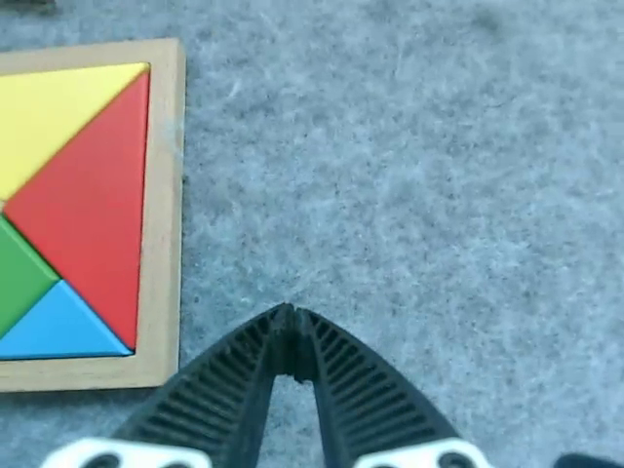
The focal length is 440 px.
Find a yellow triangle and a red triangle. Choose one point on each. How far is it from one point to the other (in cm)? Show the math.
Yellow triangle: pixel (46, 106), depth ≈ 15.0 cm
Red triangle: pixel (79, 210), depth ≈ 14.1 cm
Gap across the image ≈ 3.9 cm
Depth gap = 15.0 - 14.1 = 0.9 cm
Straight-line distance = sqrt(gap across the image^2 + depth gap^2) = sqrt(3.9^2 + 0.9^2) = 4.0 cm
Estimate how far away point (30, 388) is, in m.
0.130
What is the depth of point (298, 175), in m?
0.148
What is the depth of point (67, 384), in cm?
13.0
